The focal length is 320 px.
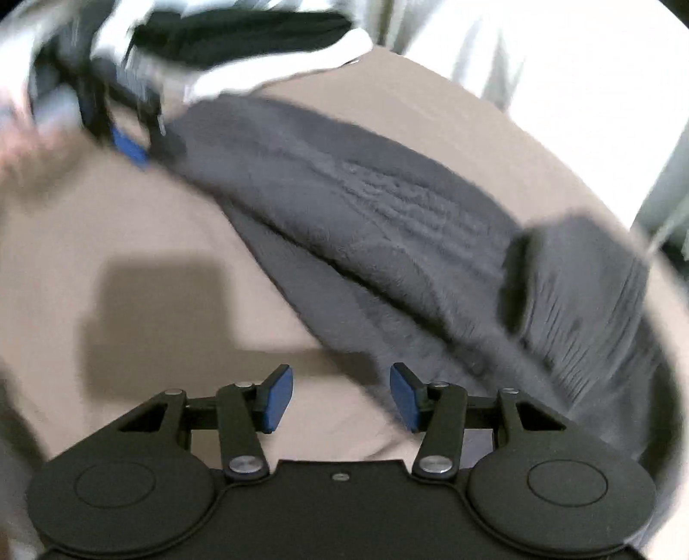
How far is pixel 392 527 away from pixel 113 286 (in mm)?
222

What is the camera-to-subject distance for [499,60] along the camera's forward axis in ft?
1.901

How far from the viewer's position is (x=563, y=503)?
0.038 m

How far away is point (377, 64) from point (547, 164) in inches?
12.89

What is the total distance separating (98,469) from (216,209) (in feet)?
0.697

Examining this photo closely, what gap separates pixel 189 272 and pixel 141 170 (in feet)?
0.422

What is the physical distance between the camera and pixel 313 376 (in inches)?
7.15

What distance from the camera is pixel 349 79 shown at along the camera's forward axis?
0.380m

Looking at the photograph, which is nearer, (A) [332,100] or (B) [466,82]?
(A) [332,100]

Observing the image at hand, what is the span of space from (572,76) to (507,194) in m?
0.587

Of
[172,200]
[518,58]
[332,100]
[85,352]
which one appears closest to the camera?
[85,352]

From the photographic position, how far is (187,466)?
0.174 feet

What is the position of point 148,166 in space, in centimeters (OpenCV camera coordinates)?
(-17.2, -12.1, 23.3)

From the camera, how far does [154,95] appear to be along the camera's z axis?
0.649ft

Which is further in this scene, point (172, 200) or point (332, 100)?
point (332, 100)

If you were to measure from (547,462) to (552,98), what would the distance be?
858 mm

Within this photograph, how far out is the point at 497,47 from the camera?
561mm

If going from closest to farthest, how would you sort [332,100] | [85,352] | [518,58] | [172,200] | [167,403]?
[167,403] < [85,352] < [172,200] < [332,100] < [518,58]

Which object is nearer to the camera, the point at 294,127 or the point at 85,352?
the point at 85,352

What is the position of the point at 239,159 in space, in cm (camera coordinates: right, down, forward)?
(-8.5, -11.9, 24.4)

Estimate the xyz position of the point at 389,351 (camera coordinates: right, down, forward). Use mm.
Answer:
(30, 31, 195)

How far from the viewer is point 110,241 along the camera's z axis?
0.195m

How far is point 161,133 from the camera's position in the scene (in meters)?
0.229
